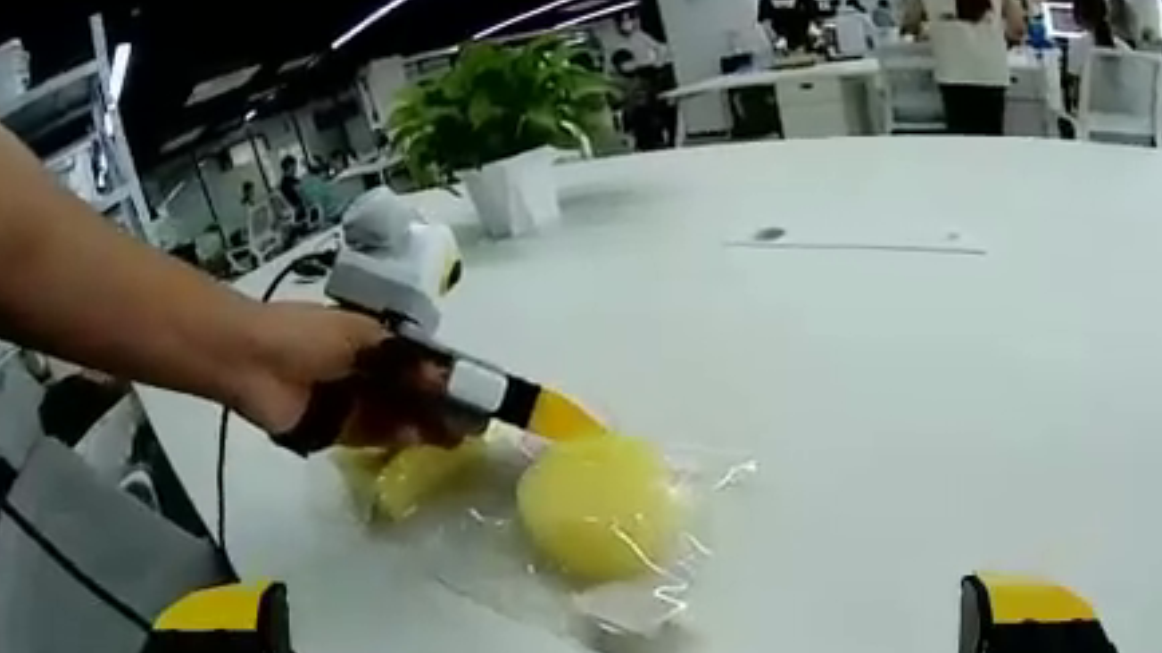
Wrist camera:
In reality, the round yellow silicone block at column 601, row 509 is 7.2 cm wide.
The nearer to the camera, of the potted plant at column 493, row 108 and the round yellow silicone block at column 601, row 509, is the round yellow silicone block.
The distance of the round yellow silicone block at column 601, row 509 from the potted plant at column 493, row 108 is about 63.0 cm.
